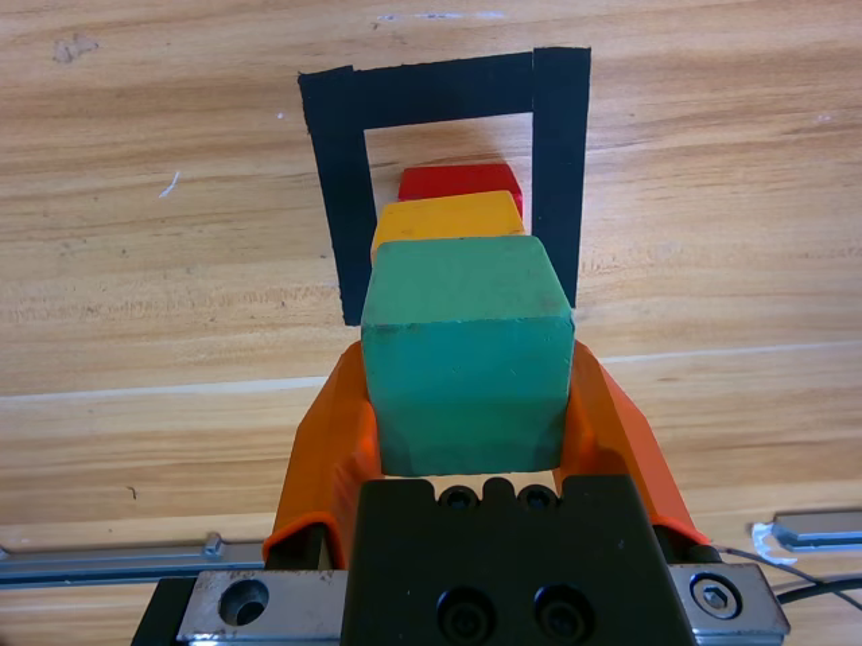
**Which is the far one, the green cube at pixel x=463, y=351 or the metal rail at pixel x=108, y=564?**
metal rail

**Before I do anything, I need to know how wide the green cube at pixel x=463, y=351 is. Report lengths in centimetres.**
4.2

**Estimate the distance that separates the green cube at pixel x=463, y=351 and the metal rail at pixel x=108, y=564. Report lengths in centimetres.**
31.2

